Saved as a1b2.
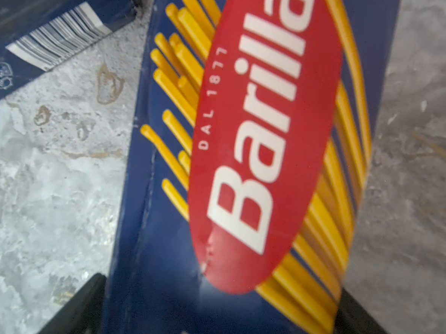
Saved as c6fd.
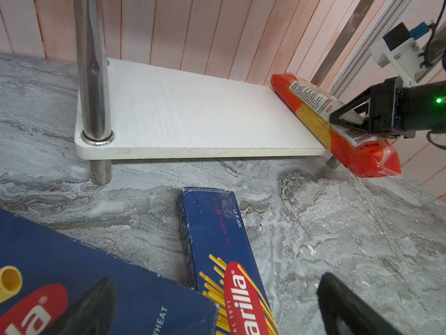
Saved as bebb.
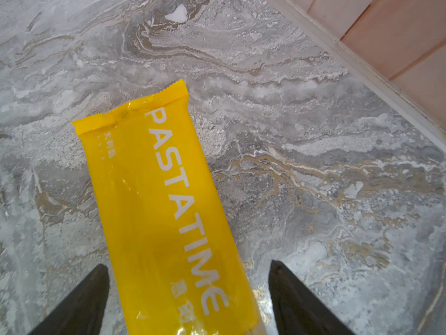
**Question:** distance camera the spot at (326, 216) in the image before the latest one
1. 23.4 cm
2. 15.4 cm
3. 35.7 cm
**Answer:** 3. 35.7 cm

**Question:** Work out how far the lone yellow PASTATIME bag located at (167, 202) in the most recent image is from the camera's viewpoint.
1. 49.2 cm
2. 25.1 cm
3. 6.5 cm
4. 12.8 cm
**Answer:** 4. 12.8 cm

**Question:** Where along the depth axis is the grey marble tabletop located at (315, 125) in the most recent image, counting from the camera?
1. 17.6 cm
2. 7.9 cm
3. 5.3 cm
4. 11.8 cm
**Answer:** 1. 17.6 cm

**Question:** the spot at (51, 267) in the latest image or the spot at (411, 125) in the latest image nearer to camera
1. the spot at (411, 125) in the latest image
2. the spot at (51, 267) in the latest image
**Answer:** 2. the spot at (51, 267) in the latest image

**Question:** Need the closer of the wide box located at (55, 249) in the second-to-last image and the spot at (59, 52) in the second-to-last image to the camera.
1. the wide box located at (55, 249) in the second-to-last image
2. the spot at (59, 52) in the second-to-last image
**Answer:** 1. the wide box located at (55, 249) in the second-to-last image

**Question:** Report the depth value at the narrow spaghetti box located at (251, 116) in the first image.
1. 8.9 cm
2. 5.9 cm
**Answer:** 2. 5.9 cm

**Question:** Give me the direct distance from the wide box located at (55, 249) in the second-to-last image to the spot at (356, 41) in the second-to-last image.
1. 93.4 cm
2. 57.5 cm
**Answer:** 1. 93.4 cm

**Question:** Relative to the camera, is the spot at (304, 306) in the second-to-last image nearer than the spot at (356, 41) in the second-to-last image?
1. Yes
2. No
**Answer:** 1. Yes

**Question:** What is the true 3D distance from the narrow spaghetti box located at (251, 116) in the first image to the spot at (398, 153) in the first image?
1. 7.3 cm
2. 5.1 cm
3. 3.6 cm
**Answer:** 1. 7.3 cm

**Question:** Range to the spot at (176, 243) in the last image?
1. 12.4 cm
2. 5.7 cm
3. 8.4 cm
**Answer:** 1. 12.4 cm

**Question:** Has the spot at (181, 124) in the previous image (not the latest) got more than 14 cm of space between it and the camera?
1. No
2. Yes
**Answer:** 2. Yes

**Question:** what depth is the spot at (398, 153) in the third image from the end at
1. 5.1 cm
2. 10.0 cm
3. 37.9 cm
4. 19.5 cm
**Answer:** 2. 10.0 cm

